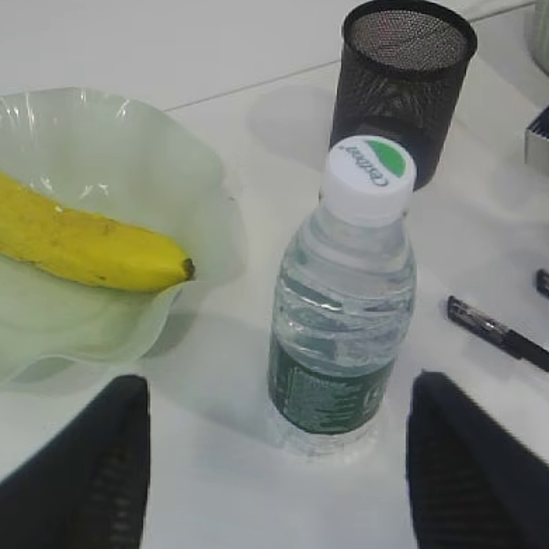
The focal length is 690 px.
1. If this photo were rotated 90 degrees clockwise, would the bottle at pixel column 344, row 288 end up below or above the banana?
Below.
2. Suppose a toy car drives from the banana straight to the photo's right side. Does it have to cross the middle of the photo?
Yes.
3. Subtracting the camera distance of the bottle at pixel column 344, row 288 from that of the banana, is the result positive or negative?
Positive.
